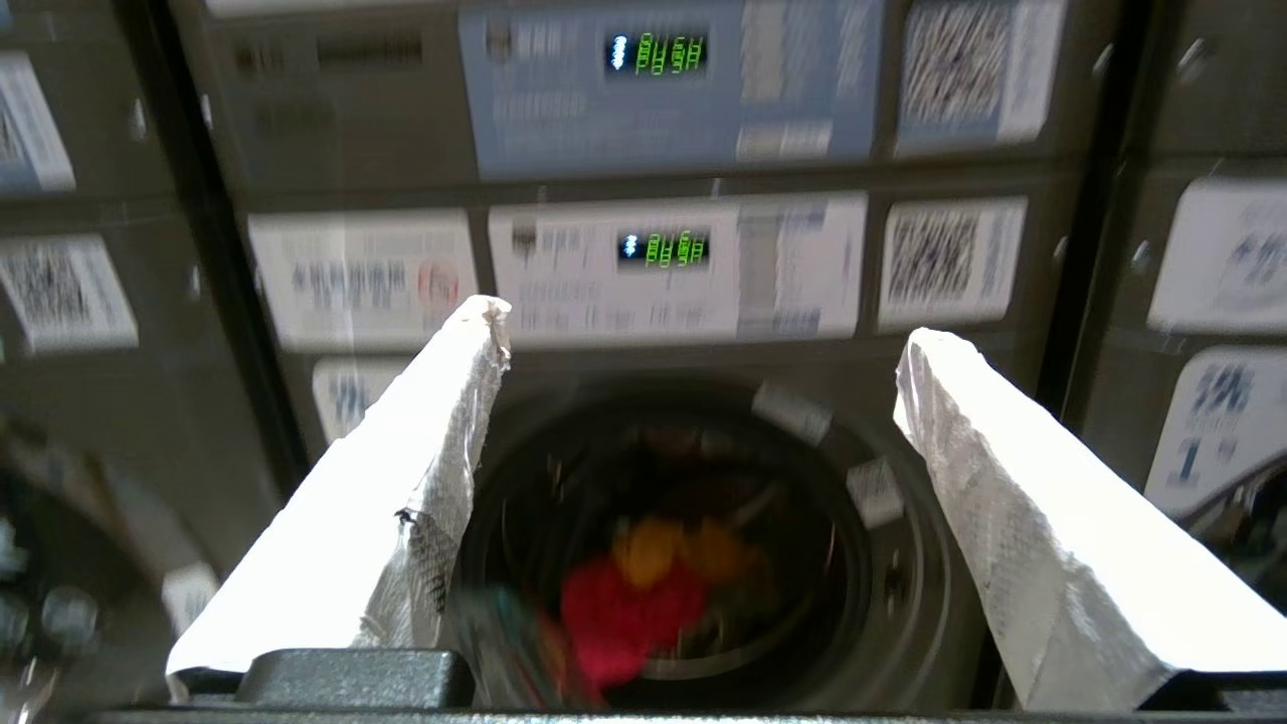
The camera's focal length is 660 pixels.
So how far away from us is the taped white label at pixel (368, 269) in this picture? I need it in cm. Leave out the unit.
48.7
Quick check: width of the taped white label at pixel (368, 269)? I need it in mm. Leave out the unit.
107
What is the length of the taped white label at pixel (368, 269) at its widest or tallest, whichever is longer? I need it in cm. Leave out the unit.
16.7
